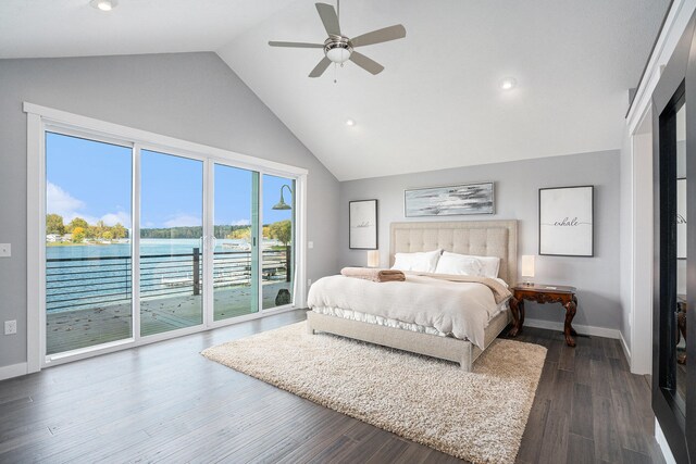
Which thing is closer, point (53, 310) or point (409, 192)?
point (53, 310)

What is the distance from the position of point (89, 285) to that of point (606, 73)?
547 cm

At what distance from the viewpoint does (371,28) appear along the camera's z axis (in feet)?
11.4

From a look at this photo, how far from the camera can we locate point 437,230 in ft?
17.1

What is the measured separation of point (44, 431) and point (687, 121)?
3.63m

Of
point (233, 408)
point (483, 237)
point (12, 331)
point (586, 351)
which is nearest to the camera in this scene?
point (233, 408)

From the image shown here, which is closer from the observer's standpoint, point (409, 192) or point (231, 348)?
point (231, 348)

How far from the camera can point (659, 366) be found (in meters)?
1.77

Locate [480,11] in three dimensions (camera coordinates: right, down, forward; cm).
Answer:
(119, -198, 305)

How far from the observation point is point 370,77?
404cm

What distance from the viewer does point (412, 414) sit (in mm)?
2221

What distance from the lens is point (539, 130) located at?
13.6ft

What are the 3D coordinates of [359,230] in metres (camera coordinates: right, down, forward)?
(0.21, -0.02, 6.14)

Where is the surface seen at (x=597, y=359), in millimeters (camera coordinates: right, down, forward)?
(2420, 1234, 3295)

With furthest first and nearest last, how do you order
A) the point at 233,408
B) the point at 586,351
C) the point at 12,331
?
the point at 586,351
the point at 12,331
the point at 233,408

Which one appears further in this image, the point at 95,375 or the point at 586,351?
the point at 586,351

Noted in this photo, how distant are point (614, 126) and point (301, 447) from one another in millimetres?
4451

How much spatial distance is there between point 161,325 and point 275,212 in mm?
2217

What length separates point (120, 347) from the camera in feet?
11.5

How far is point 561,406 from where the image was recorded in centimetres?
237

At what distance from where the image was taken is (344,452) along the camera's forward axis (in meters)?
1.88

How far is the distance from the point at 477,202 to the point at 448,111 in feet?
4.68

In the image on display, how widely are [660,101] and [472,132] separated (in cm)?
277
